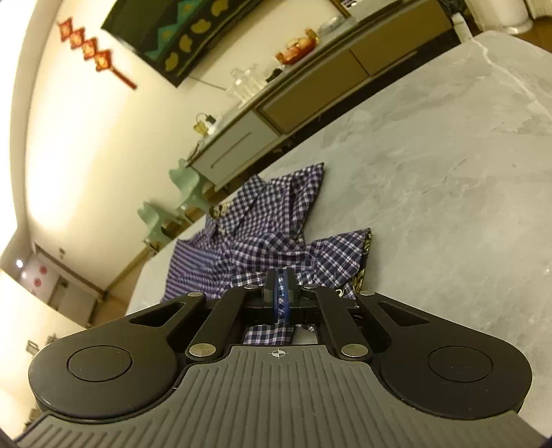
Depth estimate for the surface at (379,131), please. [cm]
32.7 centimeters
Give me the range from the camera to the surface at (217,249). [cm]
49.4 centimeters
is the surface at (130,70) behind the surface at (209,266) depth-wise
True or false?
True
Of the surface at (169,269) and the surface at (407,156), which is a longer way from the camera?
The surface at (169,269)
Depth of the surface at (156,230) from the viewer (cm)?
240.4 centimeters
